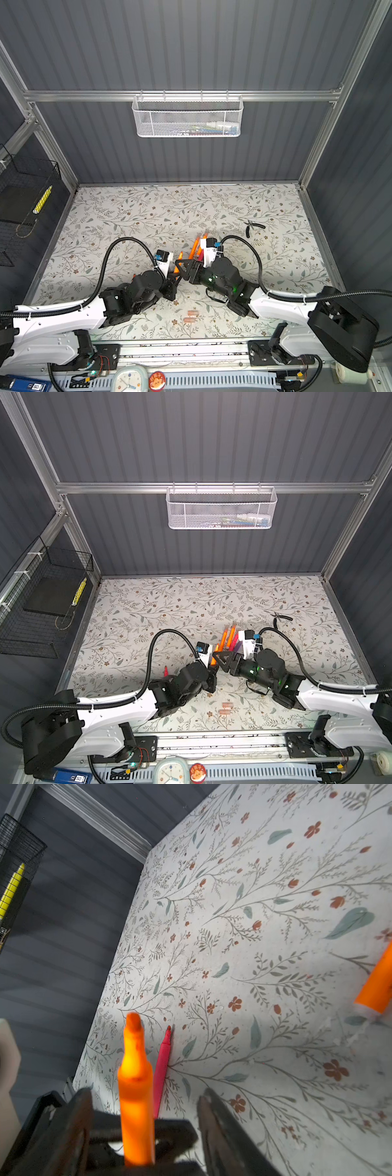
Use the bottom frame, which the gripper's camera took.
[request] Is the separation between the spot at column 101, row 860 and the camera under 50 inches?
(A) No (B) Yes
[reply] (B) Yes
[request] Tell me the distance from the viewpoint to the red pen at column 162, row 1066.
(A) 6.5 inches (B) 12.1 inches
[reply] (B) 12.1 inches
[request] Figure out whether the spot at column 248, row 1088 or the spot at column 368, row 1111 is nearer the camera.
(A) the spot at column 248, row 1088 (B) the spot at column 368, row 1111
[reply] (B) the spot at column 368, row 1111
